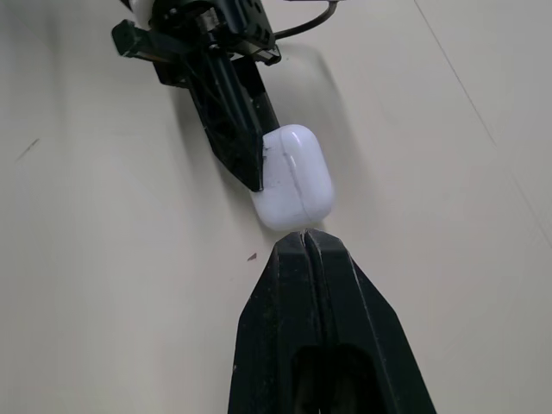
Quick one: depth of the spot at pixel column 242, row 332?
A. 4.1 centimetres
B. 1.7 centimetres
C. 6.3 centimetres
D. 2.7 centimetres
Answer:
C. 6.3 centimetres
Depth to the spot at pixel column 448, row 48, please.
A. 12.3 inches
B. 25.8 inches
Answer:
A. 12.3 inches
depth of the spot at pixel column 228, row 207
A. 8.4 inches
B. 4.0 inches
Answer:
A. 8.4 inches
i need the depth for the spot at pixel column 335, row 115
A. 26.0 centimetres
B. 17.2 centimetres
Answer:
A. 26.0 centimetres
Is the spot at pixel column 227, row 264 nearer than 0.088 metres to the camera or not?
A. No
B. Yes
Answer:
A. No
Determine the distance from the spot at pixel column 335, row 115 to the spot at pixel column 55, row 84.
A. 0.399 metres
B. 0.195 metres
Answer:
B. 0.195 metres
